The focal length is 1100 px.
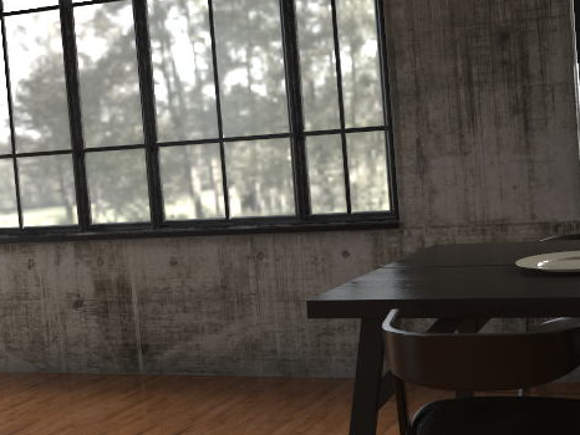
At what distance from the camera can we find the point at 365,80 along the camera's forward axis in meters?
6.99

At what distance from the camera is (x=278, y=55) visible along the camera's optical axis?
23.7ft

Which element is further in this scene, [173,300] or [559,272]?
[173,300]

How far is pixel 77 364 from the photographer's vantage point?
803 cm

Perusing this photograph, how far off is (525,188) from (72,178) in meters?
3.31

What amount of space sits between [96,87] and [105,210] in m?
0.88

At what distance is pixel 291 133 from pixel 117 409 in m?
2.07

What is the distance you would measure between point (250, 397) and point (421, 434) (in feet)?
10.7

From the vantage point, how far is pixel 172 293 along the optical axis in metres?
7.64

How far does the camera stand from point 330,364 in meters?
7.20

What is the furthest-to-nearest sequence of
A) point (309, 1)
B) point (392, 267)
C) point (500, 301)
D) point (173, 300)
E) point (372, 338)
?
point (173, 300), point (309, 1), point (392, 267), point (372, 338), point (500, 301)

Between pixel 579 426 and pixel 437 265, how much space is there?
1.27 metres

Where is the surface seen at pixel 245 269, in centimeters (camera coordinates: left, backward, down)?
(29, -738, 34)

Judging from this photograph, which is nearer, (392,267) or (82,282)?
(392,267)

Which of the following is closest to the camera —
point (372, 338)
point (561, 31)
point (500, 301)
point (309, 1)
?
point (500, 301)

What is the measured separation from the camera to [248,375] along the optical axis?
7.46m

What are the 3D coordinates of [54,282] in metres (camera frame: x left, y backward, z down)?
(1.70, -8.04, 0.47)

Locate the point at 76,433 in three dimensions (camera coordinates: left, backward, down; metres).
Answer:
(1.21, -6.38, 1.23)

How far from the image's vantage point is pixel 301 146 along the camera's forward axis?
284 inches

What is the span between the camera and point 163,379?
758 centimetres

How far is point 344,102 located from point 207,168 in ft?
3.61

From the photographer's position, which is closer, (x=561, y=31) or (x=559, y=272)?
(x=559, y=272)

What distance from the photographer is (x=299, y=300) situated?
724 centimetres
